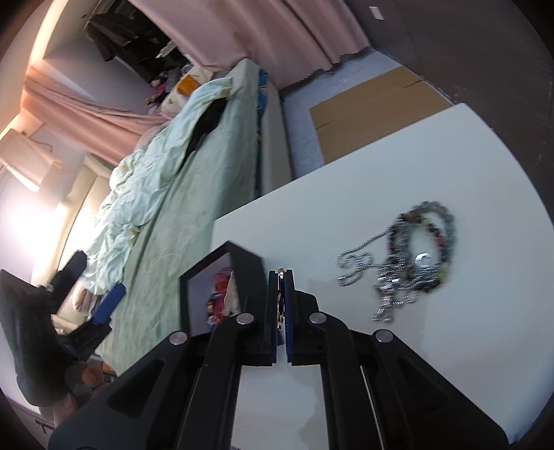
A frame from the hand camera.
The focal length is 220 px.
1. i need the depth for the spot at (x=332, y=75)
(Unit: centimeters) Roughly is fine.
The depth is 124 centimeters.
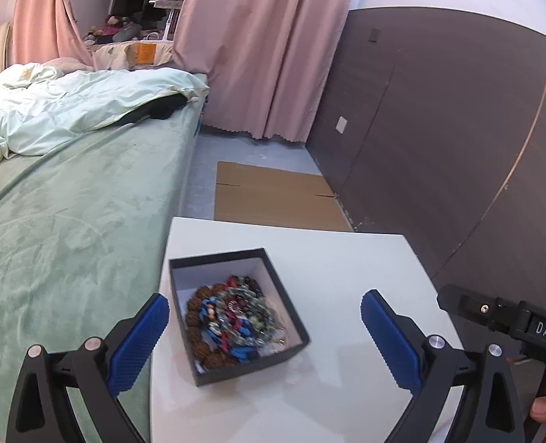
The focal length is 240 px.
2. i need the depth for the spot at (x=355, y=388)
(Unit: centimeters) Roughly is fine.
The depth is 22 centimeters.
